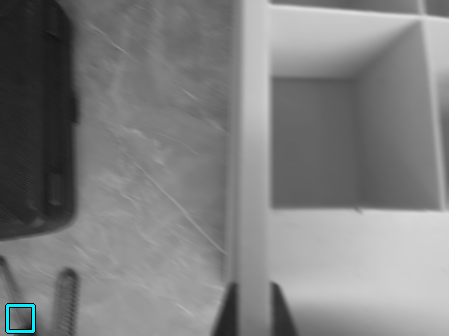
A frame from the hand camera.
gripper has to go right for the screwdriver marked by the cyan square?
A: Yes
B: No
B
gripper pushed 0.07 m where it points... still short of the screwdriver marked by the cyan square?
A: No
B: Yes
B
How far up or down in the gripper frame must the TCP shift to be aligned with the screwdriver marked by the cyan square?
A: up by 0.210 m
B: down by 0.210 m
B
